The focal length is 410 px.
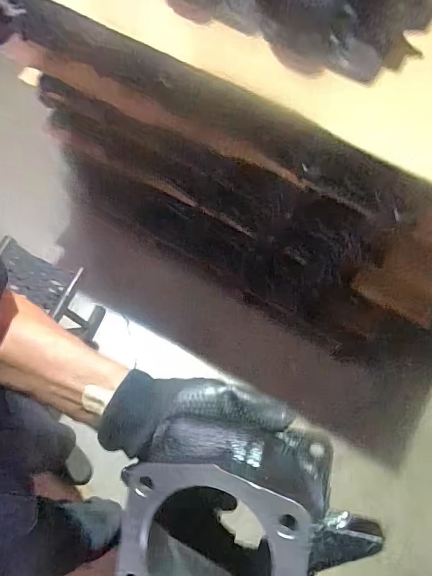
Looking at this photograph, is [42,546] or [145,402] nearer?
[145,402]

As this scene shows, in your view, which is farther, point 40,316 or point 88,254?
point 88,254

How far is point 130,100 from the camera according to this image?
94.9cm

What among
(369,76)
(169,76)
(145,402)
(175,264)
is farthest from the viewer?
(175,264)

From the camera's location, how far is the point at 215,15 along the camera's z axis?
0.857m

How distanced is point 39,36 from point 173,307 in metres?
0.840

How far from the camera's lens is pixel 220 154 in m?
0.976

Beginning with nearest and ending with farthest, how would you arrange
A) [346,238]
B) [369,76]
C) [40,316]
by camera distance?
[40,316] → [369,76] → [346,238]

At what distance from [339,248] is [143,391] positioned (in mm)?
785

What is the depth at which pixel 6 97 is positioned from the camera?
66.16 inches

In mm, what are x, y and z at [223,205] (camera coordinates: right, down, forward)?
(15, -200, 1134)

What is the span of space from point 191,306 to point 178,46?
2.542 feet

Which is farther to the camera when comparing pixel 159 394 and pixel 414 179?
pixel 414 179

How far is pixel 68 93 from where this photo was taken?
41.80 inches

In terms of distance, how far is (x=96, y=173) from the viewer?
4.320 ft

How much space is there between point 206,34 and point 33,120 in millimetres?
1056

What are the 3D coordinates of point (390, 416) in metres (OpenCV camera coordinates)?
(0.546, 0.416, 1.287)

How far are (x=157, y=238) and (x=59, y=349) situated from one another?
109.5 cm

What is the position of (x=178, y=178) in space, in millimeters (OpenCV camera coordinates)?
(-102, -265, 1114)

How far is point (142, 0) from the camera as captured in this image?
0.876 meters

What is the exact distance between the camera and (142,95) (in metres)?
0.933

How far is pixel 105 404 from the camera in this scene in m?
0.316

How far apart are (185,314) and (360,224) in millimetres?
744
